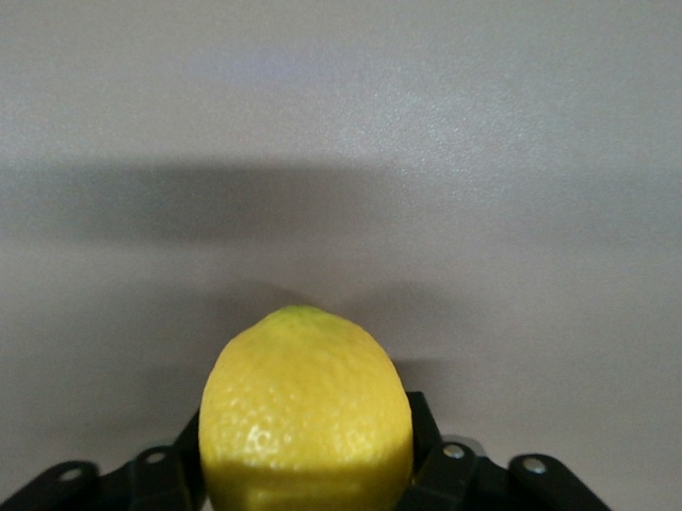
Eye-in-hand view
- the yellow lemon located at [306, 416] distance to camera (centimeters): 10
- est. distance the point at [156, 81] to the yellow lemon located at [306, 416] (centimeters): 12
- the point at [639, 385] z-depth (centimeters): 16
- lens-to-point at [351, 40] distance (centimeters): 13
